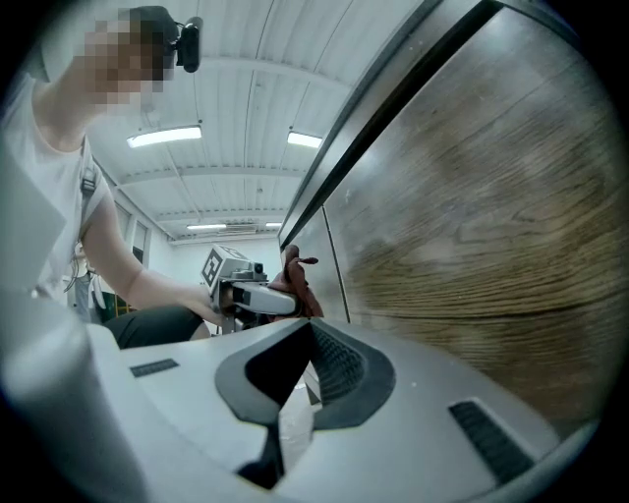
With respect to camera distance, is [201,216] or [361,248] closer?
[361,248]

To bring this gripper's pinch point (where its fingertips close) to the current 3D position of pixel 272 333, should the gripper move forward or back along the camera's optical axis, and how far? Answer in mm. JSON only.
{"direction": "back", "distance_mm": 25}

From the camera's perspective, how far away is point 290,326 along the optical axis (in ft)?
0.30

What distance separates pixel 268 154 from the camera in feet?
7.89

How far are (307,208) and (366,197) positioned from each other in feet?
0.59

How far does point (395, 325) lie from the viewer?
0.15 metres

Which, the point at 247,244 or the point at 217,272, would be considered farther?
the point at 247,244

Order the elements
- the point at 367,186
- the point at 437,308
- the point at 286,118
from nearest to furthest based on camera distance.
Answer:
the point at 437,308 < the point at 367,186 < the point at 286,118

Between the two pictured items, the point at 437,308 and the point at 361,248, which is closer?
the point at 437,308

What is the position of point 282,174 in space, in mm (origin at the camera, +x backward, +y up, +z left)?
(-2862, 1536, 656)

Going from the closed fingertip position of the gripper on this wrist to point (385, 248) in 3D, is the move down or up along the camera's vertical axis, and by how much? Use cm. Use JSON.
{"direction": "up", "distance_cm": 5.3}

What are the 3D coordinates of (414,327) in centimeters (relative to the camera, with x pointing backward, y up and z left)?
(-12.5, -8.2, -10.3)

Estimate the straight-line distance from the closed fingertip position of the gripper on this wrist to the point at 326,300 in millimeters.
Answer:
196

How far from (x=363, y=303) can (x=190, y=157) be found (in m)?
3.25

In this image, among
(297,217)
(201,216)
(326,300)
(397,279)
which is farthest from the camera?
(201,216)

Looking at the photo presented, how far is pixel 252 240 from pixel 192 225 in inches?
73.30

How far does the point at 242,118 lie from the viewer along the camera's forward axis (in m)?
1.60

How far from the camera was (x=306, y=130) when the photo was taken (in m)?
2.07

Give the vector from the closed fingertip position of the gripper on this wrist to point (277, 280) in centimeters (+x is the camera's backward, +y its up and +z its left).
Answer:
(-9.9, 0.7, 4.5)

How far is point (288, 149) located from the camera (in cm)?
240.7

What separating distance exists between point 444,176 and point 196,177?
11.585ft

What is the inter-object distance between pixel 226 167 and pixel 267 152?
2.812 ft

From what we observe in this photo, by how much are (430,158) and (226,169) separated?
3.23m

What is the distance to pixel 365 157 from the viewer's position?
168 millimetres

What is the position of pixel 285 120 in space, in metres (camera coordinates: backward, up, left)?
(-1.820, 1.941, 0.435)

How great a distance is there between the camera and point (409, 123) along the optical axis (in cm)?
10.5

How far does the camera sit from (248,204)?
3697mm
